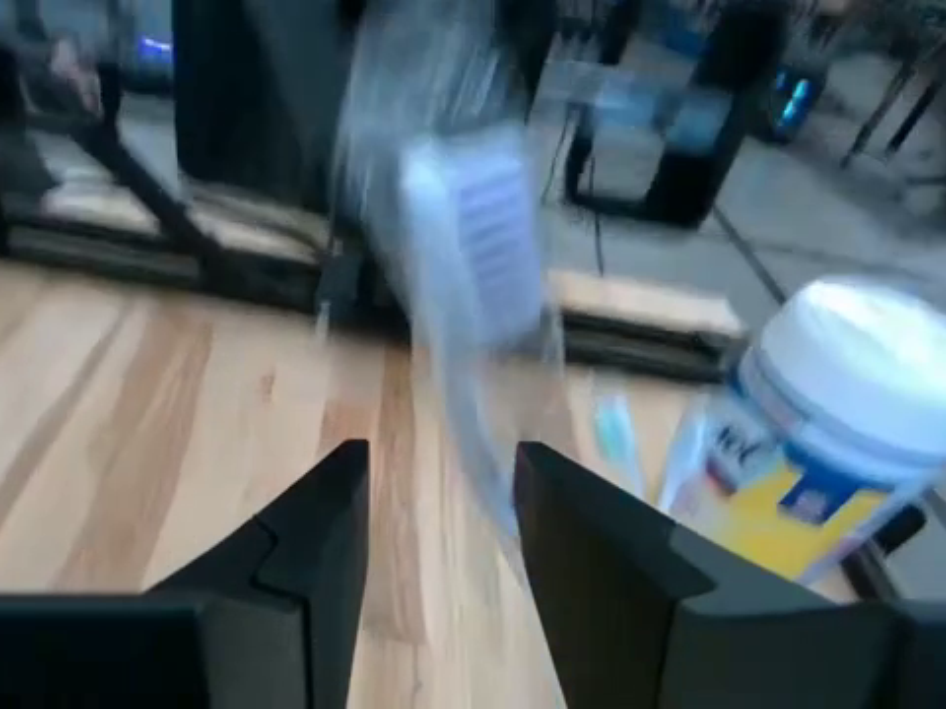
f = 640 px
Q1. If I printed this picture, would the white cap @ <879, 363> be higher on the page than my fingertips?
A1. yes

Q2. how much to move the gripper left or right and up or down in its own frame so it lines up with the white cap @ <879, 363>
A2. right by 22.5 centimeters, down by 5.2 centimeters

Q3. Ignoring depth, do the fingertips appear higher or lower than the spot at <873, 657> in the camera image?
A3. higher

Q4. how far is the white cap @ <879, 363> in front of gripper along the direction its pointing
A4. about 18.4 centimeters

